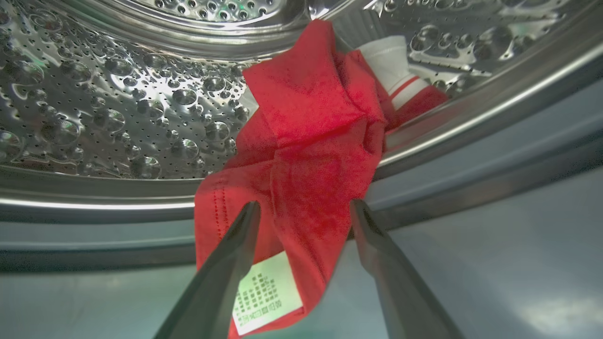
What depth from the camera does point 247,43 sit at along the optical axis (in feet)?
0.986

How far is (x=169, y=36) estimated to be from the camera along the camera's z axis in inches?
11.33

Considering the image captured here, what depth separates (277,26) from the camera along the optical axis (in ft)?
0.962

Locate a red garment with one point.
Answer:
(311, 141)

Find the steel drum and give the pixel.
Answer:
(94, 118)

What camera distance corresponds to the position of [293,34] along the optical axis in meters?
0.293

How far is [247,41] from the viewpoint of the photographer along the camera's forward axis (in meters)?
0.300

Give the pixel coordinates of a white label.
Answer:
(266, 297)

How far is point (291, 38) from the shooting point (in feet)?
0.966

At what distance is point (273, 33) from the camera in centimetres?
29.6
